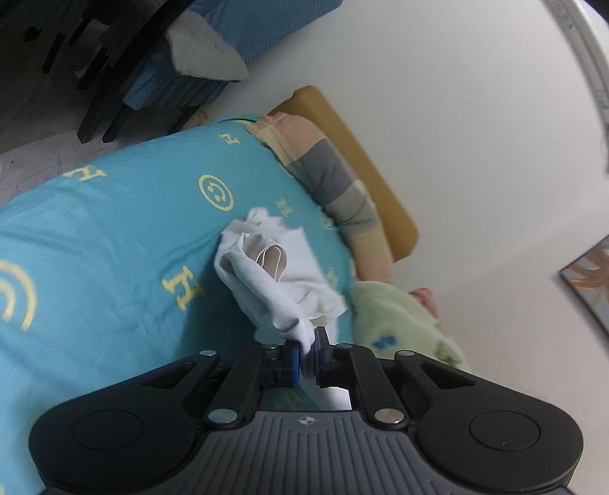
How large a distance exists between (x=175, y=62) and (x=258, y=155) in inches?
13.62

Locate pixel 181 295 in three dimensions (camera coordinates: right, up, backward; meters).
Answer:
(-0.137, -0.032, -0.286)

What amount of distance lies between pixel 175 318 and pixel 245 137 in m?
0.51

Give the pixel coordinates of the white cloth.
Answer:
(274, 282)

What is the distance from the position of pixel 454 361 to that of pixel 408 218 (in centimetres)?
79.5

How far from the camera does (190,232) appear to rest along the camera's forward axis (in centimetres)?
34.1

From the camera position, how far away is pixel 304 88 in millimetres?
932

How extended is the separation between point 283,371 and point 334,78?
1.22m

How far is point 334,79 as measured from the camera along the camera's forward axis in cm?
99.5

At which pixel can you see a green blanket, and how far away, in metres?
[395, 323], 0.577 metres

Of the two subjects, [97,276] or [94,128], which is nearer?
[97,276]

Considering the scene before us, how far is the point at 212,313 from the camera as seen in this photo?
31.1 centimetres

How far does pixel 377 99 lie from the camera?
100.9 cm

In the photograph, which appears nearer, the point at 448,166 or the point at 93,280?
the point at 93,280

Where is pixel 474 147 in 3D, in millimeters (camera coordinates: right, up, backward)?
(734, 524, -1018)

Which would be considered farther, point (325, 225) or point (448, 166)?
point (448, 166)

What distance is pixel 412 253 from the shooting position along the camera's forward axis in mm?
1310

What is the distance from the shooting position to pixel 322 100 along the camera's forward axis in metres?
0.97

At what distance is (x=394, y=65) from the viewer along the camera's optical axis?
36.25 inches
